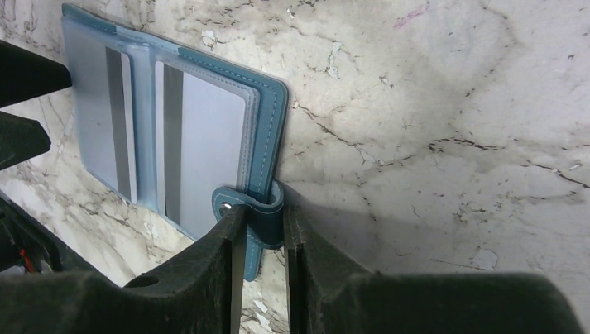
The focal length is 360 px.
Input: What's the distance to the spot at (438,104) from the camera position? (Unit: cm)
Output: From the lens, the spot at (438,104) is about 10.6 centimeters away.
Input: Estimate how far the spot at (252,100) lies from the spot at (438,104) in the physical scene. (Unit: cm)
Output: The distance of the spot at (438,104) from the spot at (252,100) is about 6.5 centimeters.
Input: Tell me the distance from the viewpoint to the spot at (66,283). (Unit: cm)
Output: The depth at the spot at (66,283) is 3.2 centimeters.
Input: The spot at (232,237) is how far from the camera? (Unit: cm)
Output: The distance between the lens and the spot at (232,237) is 10.4 centimeters.
Input: What's the camera depth reading for the spot at (87,108)? (Unit: cm)
Output: The spot at (87,108) sits 19.9 centimeters from the camera.
